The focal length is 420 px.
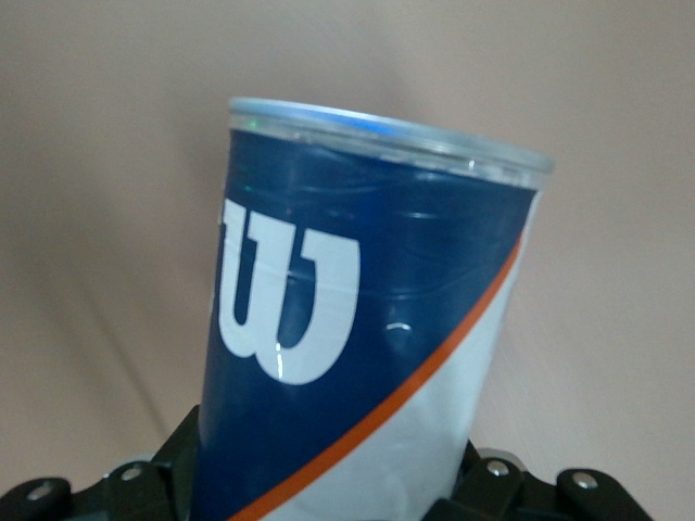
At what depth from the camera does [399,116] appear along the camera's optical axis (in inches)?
8.30

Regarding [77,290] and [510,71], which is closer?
[510,71]

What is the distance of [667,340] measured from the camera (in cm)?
20.2

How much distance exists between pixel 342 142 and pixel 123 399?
0.734 feet

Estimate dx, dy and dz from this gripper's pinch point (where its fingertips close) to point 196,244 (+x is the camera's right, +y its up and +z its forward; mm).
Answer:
(-73, 69, 65)

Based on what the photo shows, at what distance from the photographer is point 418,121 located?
209 mm

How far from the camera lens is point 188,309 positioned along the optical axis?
232mm

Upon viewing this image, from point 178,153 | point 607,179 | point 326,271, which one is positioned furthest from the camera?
point 178,153

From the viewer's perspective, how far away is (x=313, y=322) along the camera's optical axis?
0.311 ft

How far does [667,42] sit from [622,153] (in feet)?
0.175

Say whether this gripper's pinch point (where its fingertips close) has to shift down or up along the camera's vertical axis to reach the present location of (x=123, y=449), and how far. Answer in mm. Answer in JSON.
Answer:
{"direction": "down", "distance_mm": 49}

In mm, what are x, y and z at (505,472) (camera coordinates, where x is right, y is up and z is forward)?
(39, -53, 105)

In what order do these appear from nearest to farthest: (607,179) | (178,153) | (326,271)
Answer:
(326,271), (607,179), (178,153)

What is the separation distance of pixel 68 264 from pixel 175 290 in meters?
0.067

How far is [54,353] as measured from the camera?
9.58 inches

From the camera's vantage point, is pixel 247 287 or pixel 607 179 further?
pixel 607 179

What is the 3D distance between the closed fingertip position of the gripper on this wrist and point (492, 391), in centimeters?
9.7

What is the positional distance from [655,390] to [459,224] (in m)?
0.179

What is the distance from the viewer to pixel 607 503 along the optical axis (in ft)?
0.302

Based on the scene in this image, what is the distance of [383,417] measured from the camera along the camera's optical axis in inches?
3.82

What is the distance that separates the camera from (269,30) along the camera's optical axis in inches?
8.56

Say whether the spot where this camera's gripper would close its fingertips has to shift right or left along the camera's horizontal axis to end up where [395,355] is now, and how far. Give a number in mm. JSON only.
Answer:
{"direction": "right", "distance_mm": 21}

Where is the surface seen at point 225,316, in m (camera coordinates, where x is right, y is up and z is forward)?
(-0.032, -0.014, 0.106)

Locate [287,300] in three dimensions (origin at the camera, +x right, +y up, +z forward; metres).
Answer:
(-0.014, -0.009, 0.096)

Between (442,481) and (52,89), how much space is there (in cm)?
27.6

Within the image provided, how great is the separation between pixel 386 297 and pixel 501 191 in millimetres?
38

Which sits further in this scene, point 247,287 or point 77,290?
point 77,290
